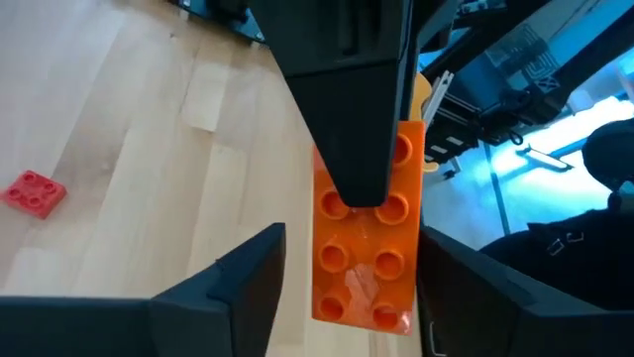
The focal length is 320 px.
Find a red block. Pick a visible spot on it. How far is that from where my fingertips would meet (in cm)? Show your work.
Where the fingertips would meet: pixel (349, 237), depth ≈ 11.0 cm
Red block: pixel (32, 191), depth ≈ 28.4 cm
Forward = object depth - fingertip depth = 28.4 - 11.0 = 17.4 cm
Right of the fingertips ≈ -26.8 cm
Down from the fingertips ≈ -1.0 cm
Distance = sqrt(forward^2 + right^2 + down^2) = sqrt(17.4^2 + (-26.8)^2 + (-1.0)^2) = 32.0 cm
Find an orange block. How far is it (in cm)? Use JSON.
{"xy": [367, 238], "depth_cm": 9.5}
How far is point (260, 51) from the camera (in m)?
0.52
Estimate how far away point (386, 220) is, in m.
0.09
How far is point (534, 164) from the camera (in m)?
2.70
